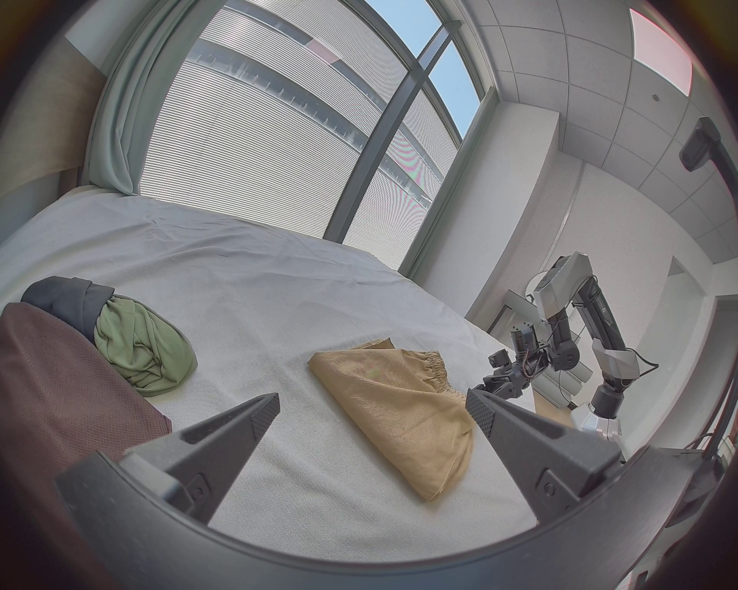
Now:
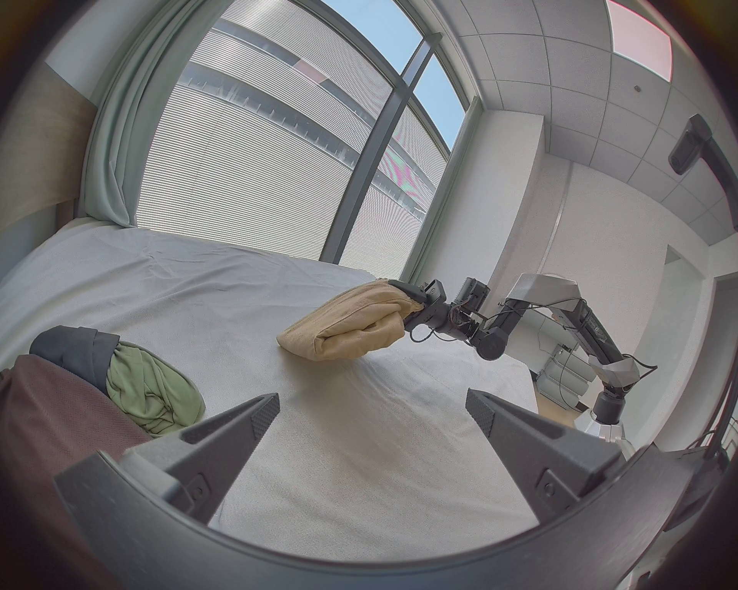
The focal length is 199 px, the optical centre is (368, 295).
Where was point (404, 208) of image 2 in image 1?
[410, 195]
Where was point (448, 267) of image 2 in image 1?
[450, 258]
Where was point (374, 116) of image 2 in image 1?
[385, 100]
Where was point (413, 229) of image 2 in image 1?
[418, 217]
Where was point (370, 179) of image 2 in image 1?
[377, 163]
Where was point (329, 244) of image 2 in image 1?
[332, 226]
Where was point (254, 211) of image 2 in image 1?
[259, 187]
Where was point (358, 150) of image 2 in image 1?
[366, 133]
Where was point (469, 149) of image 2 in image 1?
[481, 140]
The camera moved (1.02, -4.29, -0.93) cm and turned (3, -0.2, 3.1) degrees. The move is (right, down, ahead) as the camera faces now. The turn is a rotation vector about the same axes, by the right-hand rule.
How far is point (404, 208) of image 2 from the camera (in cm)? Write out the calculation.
Match in image 1: (410, 195)
Lens distortion: too large to triangulate
Depth by eye: about 184.7 cm
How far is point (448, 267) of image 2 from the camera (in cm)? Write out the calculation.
Match in image 1: (450, 258)
Lens distortion: small
With the camera's turn undone = (450, 258) rotated by (-3, 0.2, -3.1) degrees = (448, 264)
Disparity in y = 264 - 267 = -3 px, too small to triangulate
Depth by eye: about 205.0 cm
